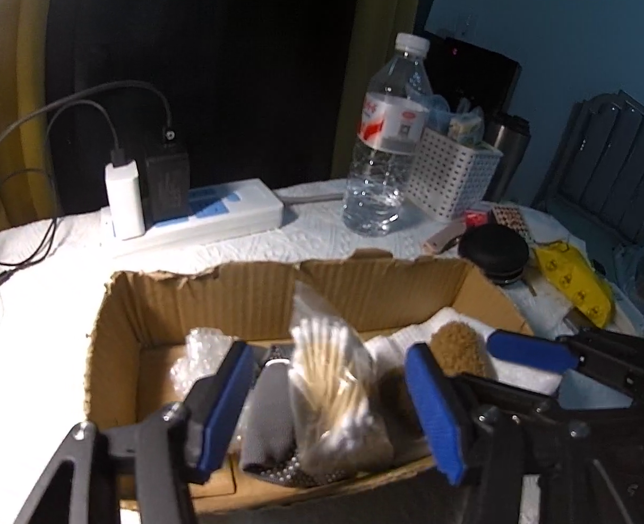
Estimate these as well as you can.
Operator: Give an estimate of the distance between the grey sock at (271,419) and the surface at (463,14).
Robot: roughly 2.189 meters
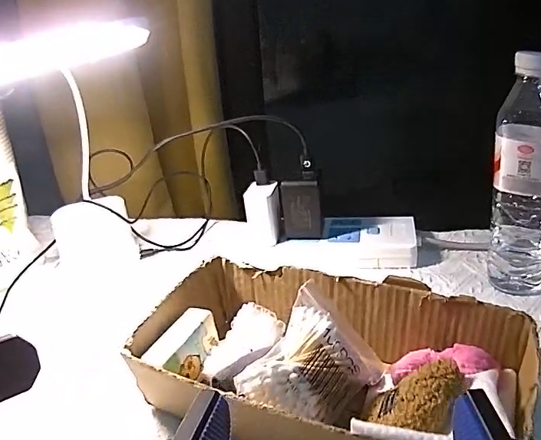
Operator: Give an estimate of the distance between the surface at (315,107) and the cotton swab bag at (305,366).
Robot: roughly 0.708 meters
